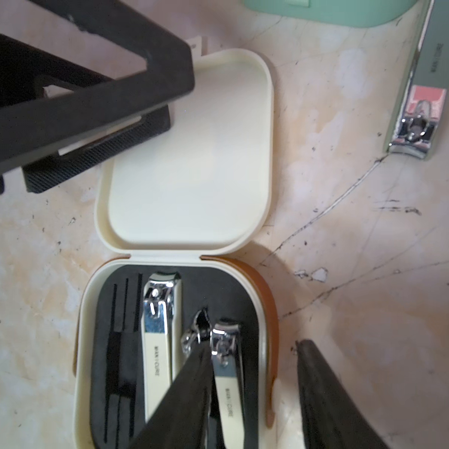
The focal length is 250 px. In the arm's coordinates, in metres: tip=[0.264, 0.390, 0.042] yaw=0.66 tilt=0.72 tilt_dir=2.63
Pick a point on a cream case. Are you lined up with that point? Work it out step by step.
Cream case: pixel (84, 350)
Going straight down, the gripper lands at: (261, 353)
Offset right in the picture ≈ -0.102 m
Offset up in the picture ≈ -0.009 m
Picture right, in the arm's axes = (cos(yaw), sin(yaw)) = (cos(0.66), sin(0.66)) = (0.790, 0.613)
Picture up, in the arm's axes = (-sin(yaw), cos(yaw)) = (-0.613, 0.790)
Move = offset right × picture right + offset up × picture up = -0.102 × (0.790, 0.613) + (-0.009) × (-0.613, 0.790) = (-0.075, -0.070) m
Target = tip + move = (0.264, 0.390) + (-0.075, -0.070) = (0.189, 0.320) m
Distance to move = √((-0.075)² + (-0.070)²) = 0.103 m
Lined up (within 0.02 m)? 0.103 ≥ 0.02, so no
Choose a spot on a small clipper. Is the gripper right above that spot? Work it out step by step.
Small clipper: pixel (228, 388)
Going straight down, the gripper lands at: (261, 353)
Offset right in the picture ≈ -0.014 m
Offset up in the picture ≈ -0.015 m
Picture right, in the arm's axes = (cos(yaw), sin(yaw)) = (cos(0.66), sin(0.66)) = (0.790, 0.613)
Picture up, in the arm's axes = (-sin(yaw), cos(yaw)) = (-0.613, 0.790)
Move = offset right × picture right + offset up × picture up = -0.014 × (0.790, 0.613) + (-0.015) × (-0.613, 0.790) = (-0.002, -0.020) m
Target = tip + move = (0.264, 0.390) + (-0.002, -0.020) = (0.262, 0.370) m
Distance to move = √((-0.002)² + (-0.020)²) = 0.02010 m
Lined up (within 0.02 m)? 0.02010 ≥ 0.02, so no
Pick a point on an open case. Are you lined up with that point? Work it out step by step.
Open case: pixel (119, 361)
Going straight down, the gripper lands at: (261, 353)
Offset right in the picture ≈ -0.079 m
Offset up in the picture ≈ -0.012 m
Picture right, in the arm's axes = (cos(yaw), sin(yaw)) = (cos(0.66), sin(0.66)) = (0.790, 0.613)
Picture up, in the arm's axes = (-sin(yaw), cos(yaw)) = (-0.613, 0.790)
Move = offset right × picture right + offset up × picture up = -0.079 × (0.790, 0.613) + (-0.012) × (-0.613, 0.790) = (-0.055, -0.058) m
Target = tip + move = (0.264, 0.390) + (-0.055, -0.058) = (0.209, 0.332) m
Distance to move = √((-0.055)² + (-0.058)²) = 0.080 m
Lined up (within 0.02 m)? 0.080 ≥ 0.02, so no
